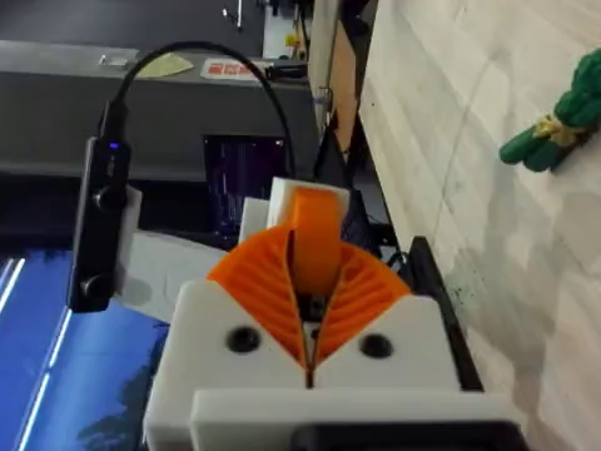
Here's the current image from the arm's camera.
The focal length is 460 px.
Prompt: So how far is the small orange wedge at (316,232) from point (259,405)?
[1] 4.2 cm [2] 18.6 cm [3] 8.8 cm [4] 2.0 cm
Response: [3] 8.8 cm

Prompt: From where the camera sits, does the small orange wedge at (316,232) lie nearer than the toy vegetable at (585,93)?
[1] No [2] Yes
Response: [2] Yes

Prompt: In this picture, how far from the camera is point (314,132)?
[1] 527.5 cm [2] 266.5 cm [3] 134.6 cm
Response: [2] 266.5 cm

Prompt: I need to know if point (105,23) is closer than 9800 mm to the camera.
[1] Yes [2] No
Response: [1] Yes

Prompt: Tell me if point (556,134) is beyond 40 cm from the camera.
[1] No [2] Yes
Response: [1] No

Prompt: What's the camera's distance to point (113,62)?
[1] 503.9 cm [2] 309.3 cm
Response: [2] 309.3 cm

